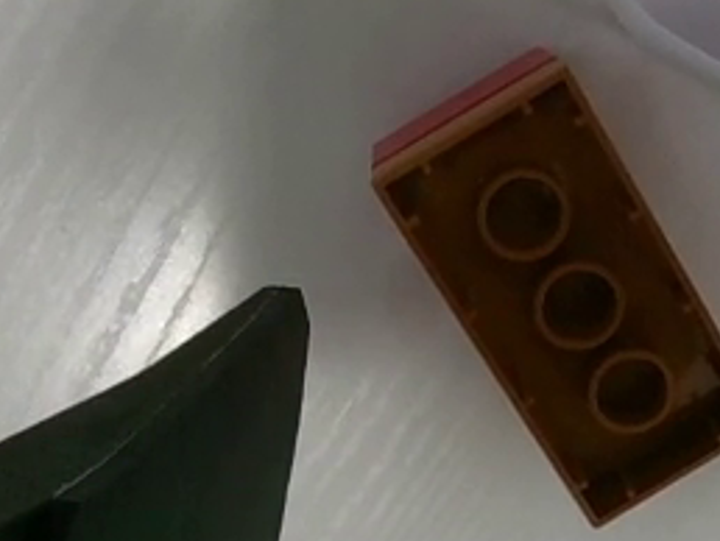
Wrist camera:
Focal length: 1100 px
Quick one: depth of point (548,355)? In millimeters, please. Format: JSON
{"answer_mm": 162}
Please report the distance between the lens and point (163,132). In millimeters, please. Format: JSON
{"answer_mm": 181}
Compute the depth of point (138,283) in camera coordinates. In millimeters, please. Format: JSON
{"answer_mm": 189}
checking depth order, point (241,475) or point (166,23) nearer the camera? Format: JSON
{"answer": "point (241,475)"}
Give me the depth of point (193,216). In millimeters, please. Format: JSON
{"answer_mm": 185}
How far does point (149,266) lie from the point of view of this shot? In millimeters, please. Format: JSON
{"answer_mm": 188}
